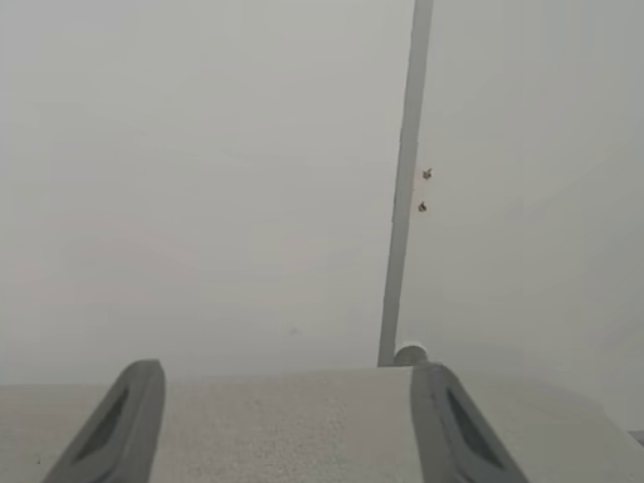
The depth of pixel [584, 414] is 19.3 in.
The estimated depth of pixel [171, 458] from the camera is 15.4 in.
Pixel [191, 482] lies at roughly 14.6 in from the camera.
The distance of pixel [512, 193] from pixel [584, 414] is about 12.2 in.
Of the pair pixel [76, 247] and pixel [630, 457], the one farther out is pixel [76, 247].
Pixel [169, 14] appears at a camera distance of 21.5 in.
The vector from pixel [191, 482] to pixel [169, 14] has a length of 15.3 in.
The distance from pixel [171, 458] to pixel [76, 247] is 11.1 in.
